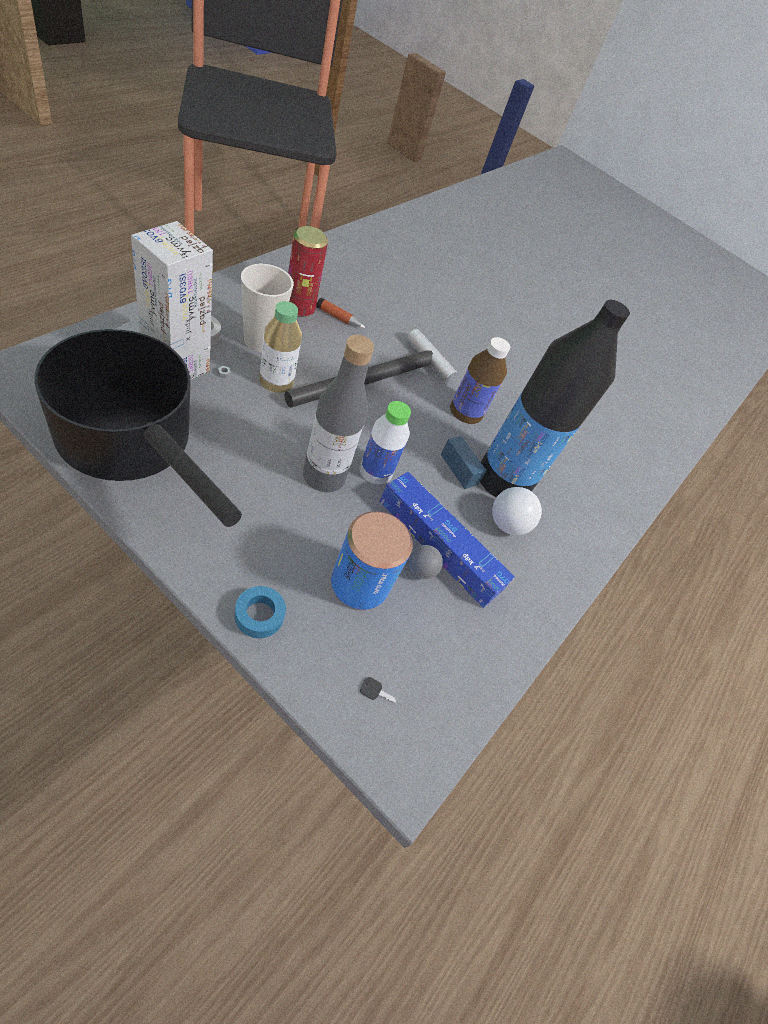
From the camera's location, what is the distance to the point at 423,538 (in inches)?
31.57

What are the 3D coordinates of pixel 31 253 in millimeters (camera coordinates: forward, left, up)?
(1881, 1088, 798)

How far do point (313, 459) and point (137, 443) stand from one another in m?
0.210

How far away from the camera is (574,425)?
0.770 meters

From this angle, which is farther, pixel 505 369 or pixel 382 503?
pixel 505 369

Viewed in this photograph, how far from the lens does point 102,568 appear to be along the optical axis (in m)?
1.366

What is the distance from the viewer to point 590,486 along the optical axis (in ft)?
3.141

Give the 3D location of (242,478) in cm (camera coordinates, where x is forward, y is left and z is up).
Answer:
(80.2, 18.6, 4.4)

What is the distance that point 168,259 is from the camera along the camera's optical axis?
70.8cm

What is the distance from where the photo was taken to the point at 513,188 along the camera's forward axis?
1487 mm

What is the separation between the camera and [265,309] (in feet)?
2.858

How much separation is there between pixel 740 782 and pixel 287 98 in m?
2.283

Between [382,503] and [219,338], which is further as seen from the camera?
[219,338]

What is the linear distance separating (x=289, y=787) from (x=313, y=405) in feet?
2.521

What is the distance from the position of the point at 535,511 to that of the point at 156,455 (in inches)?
19.34

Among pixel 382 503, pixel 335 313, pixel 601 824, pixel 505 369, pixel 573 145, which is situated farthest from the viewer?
pixel 573 145

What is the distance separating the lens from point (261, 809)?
117.2 cm
